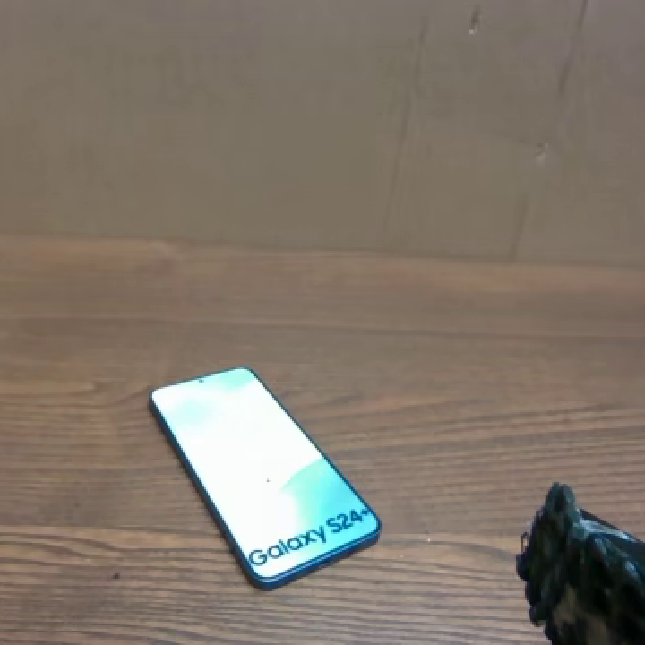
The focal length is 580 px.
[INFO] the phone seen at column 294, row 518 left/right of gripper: right
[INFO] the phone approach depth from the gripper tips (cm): 15.0
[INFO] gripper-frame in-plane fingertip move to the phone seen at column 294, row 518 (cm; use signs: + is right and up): [1.6, -14.6]
